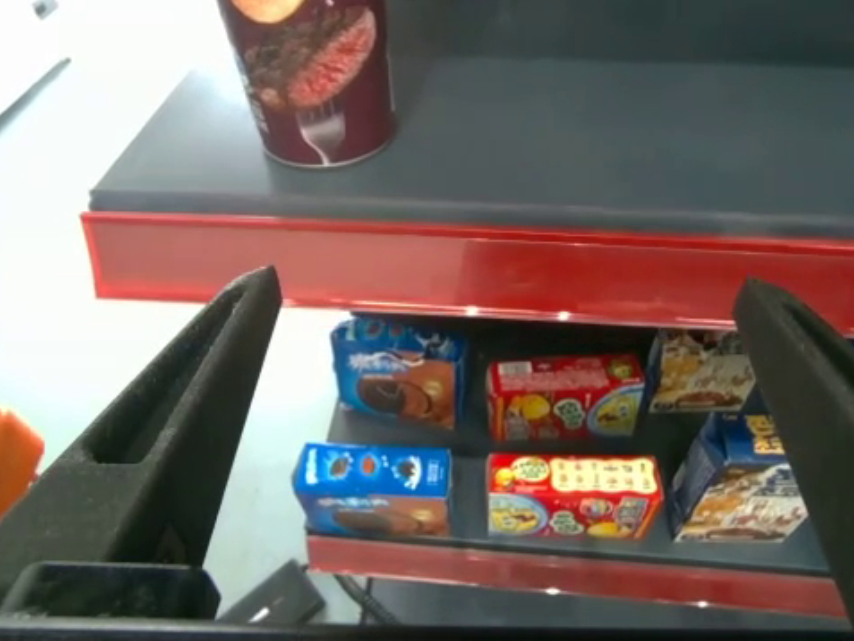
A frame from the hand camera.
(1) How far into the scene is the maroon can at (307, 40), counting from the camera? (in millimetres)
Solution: The camera is 220 mm from the maroon can at (307, 40).
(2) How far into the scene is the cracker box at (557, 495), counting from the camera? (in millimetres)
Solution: The camera is 496 mm from the cracker box at (557, 495).
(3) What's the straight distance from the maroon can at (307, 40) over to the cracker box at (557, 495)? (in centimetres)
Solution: Around 40.0 cm, point to point.
